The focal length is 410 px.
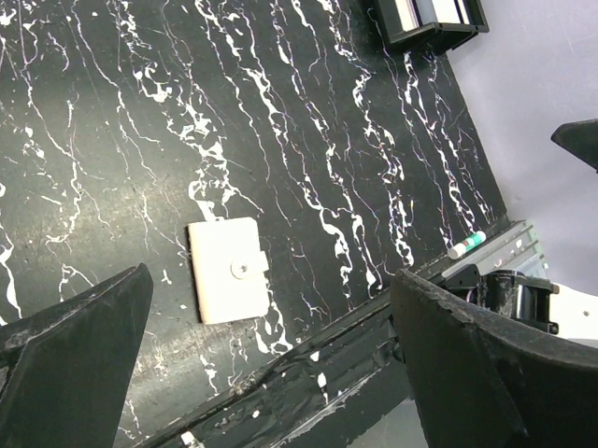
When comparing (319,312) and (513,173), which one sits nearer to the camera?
(319,312)

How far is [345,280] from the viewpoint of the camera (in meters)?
0.516

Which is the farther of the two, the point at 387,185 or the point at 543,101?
the point at 543,101

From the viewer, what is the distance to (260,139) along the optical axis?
0.484 meters

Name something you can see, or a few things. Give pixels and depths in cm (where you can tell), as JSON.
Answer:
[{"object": "black tray", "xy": [432, 37], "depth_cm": 61.6}, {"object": "credit cards", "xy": [446, 7]}]

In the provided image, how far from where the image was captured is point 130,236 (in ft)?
1.263

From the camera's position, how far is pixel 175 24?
45.0cm

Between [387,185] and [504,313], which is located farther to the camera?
[387,185]

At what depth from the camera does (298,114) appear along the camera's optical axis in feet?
1.712

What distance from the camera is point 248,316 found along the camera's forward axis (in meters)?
0.417

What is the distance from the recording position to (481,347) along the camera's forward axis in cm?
8.8

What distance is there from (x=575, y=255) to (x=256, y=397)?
0.608 meters

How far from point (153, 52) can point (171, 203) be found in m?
0.168

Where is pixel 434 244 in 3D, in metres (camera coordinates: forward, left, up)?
(0.618, -0.202, -0.030)

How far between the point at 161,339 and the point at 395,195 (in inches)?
14.77

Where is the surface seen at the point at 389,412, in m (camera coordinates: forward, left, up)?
(0.517, -0.114, -0.240)

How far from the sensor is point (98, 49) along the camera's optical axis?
0.399 m

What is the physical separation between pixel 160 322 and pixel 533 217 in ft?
2.213
